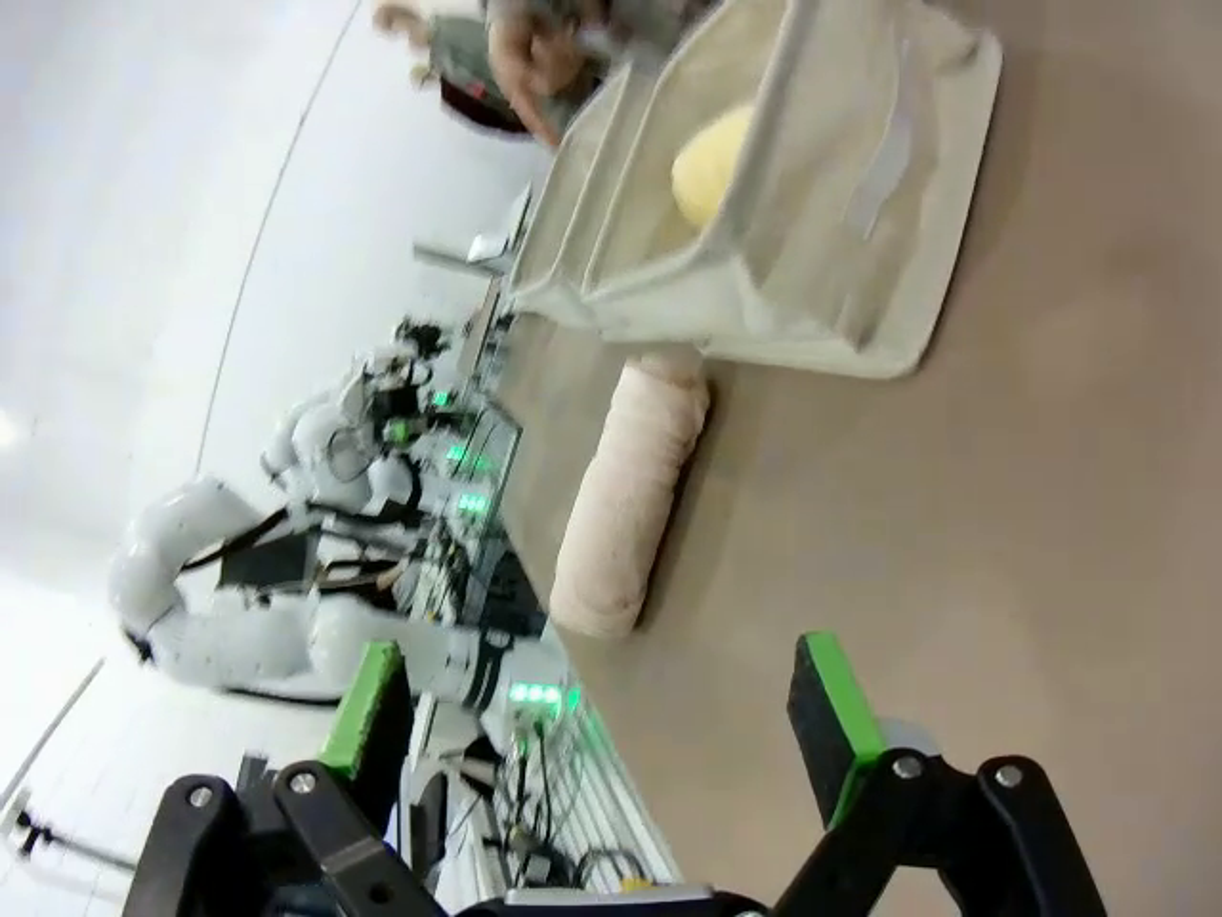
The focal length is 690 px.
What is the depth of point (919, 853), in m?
0.087
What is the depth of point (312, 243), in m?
4.229
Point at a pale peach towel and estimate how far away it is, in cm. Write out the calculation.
Location: (659, 402)
Opposite edges: (582, 631), (673, 361)
Span in pixels = √((673 − 582)² + (631 − 361)²) = 285 px
Physical span ≈ 21.5 cm
Depth = focal length × physical span / span in pixels = 690 × 21.5 / 285 = 52.1 cm
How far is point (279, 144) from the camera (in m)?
4.047
